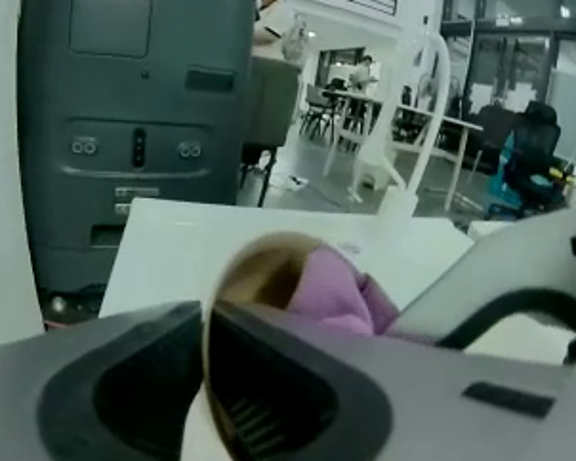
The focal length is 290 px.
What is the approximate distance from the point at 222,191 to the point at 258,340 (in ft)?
2.083

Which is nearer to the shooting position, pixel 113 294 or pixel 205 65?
pixel 113 294

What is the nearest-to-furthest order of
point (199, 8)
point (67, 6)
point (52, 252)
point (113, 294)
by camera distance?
1. point (113, 294)
2. point (67, 6)
3. point (199, 8)
4. point (52, 252)

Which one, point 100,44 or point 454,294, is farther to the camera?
point 100,44

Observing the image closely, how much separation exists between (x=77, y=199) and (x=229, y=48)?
1.516ft

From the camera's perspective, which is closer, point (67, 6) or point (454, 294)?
point (454, 294)

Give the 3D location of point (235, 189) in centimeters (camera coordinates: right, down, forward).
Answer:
(-13.5, -10.6, 74.3)

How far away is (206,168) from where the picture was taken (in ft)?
2.039

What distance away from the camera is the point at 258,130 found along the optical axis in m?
1.205

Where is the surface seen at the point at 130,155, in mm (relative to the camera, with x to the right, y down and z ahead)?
(-313, -145, 502)

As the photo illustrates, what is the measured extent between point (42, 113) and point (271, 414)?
1.936ft

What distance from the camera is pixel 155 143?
0.520 m

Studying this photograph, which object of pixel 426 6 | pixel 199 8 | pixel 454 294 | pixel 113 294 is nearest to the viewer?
pixel 454 294

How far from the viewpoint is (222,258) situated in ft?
1.309

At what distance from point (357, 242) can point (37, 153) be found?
0.634 metres

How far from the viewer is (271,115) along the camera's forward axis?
1191 millimetres

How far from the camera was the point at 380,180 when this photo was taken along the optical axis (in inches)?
98.17

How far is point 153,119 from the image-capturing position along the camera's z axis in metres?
0.491

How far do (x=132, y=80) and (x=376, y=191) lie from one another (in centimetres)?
231.0

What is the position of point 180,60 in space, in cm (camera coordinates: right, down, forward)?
(-19.6, -32.8, 46.0)

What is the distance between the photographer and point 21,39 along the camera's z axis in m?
0.293

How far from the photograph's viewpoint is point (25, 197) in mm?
433

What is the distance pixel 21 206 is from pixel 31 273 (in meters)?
0.172
